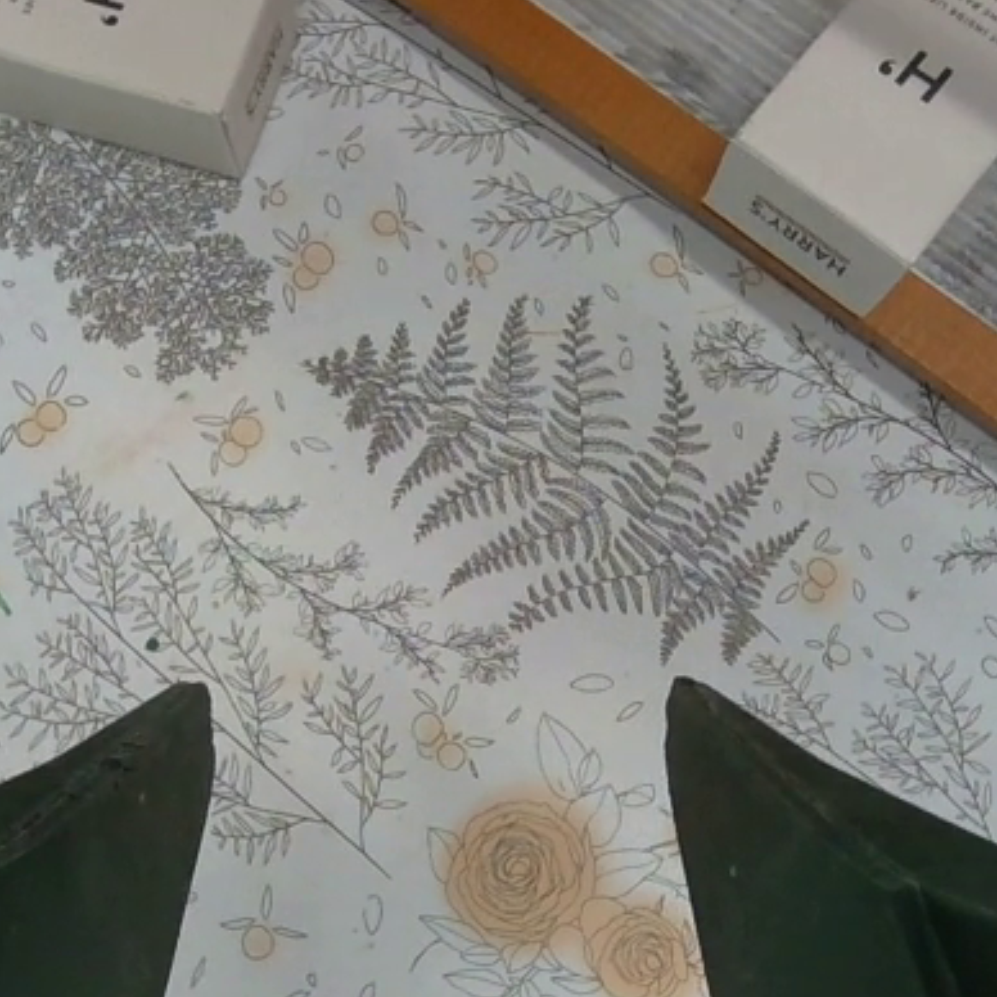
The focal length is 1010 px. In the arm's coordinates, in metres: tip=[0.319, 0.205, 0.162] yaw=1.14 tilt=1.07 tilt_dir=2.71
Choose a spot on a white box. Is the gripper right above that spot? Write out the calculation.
White box: pixel (936, 93)
Going straight down, the gripper lands at: (449, 739)
Offset right in the picture ≈ 0.126 m
Offset up in the picture ≈ 0.160 m
Picture right, in the arm's axes = (cos(yaw), sin(yaw)) = (cos(1.14), sin(1.14)) = (0.418, 0.909)
Picture up, in the arm's axes = (-sin(yaw), cos(yaw)) = (-0.909, 0.418)
Move = offset right × picture right + offset up × picture up = 0.126 × (0.418, 0.909) + 0.160 × (-0.909, 0.418) = (-0.093, 0.181) m
Goal = tip + move = (0.319, 0.205) + (-0.093, 0.181) = (0.226, 0.386) m
Distance to move = √((-0.093)² + 0.181²) = 0.203 m
Lined up (within 0.02 m)? 0.203 ≥ 0.02, so no
